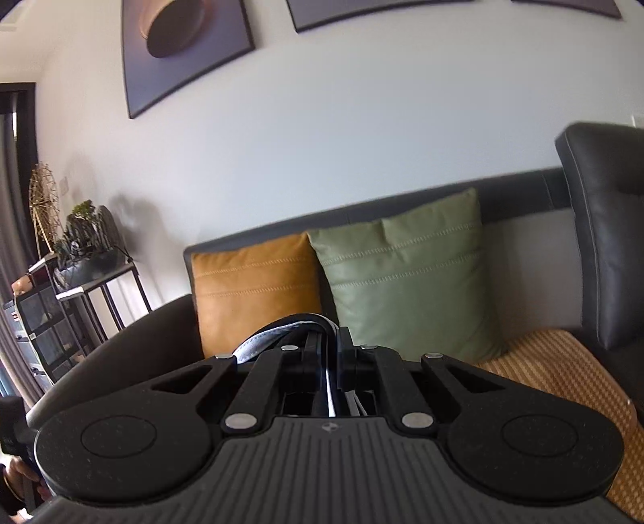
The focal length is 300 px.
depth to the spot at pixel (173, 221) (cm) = 102.6
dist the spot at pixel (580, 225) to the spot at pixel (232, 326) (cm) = 97.3
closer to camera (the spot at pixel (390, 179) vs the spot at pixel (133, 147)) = spot at pixel (390, 179)
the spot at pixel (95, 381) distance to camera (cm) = 57.5
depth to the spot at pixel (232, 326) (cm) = 76.3
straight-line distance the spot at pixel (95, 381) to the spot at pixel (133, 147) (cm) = 91.1
